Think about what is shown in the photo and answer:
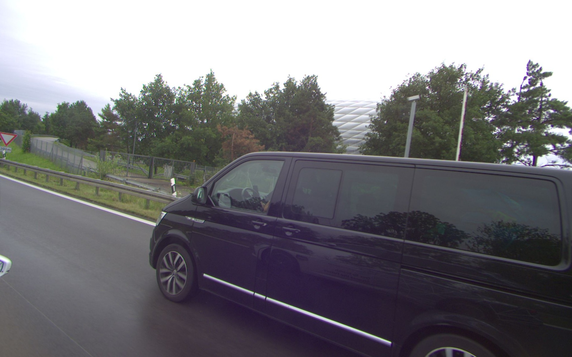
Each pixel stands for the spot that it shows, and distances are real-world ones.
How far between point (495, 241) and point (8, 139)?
3214 centimetres

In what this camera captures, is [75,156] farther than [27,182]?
Yes

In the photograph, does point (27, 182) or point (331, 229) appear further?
point (27, 182)

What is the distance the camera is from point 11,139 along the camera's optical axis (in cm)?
2352

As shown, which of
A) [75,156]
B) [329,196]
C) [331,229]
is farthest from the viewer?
[75,156]

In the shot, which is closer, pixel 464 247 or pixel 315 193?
pixel 464 247

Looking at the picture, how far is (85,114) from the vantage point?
6035cm

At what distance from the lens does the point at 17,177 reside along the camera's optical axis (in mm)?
17237

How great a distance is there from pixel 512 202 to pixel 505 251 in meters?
0.32

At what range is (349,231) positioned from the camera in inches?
93.4

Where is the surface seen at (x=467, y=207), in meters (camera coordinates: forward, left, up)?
(2.01, -1.23, -0.14)

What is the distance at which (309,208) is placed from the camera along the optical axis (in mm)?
4086

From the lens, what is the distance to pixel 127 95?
44595 millimetres

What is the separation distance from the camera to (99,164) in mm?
18156

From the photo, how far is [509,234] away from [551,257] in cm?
24

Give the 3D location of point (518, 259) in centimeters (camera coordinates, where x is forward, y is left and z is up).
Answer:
(190, -149, -45)

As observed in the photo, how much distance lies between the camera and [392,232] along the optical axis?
2.28 metres

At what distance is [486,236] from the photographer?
2038mm

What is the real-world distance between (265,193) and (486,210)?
192 centimetres

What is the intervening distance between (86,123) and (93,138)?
3.56m

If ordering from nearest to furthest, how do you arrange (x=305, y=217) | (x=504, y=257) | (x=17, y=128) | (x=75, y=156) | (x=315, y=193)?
1. (x=504, y=257)
2. (x=305, y=217)
3. (x=315, y=193)
4. (x=75, y=156)
5. (x=17, y=128)

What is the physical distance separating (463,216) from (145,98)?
42536 millimetres

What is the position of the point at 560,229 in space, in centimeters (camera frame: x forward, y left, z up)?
(178, -165, -25)
